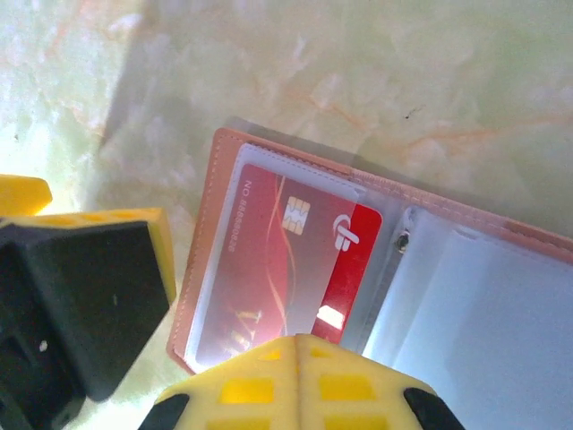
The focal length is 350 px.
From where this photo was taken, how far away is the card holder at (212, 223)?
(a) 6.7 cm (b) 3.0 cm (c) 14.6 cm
c

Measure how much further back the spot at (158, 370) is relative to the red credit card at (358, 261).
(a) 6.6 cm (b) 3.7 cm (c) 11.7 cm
a

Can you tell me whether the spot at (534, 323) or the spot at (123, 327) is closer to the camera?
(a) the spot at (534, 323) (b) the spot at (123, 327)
a

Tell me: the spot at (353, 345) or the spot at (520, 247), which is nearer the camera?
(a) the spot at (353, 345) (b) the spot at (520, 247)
b

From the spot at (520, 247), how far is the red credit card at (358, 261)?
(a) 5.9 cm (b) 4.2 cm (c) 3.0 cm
b

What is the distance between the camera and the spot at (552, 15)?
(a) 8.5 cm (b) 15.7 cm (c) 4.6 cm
a

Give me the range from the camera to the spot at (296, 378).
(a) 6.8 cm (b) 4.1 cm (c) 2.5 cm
a

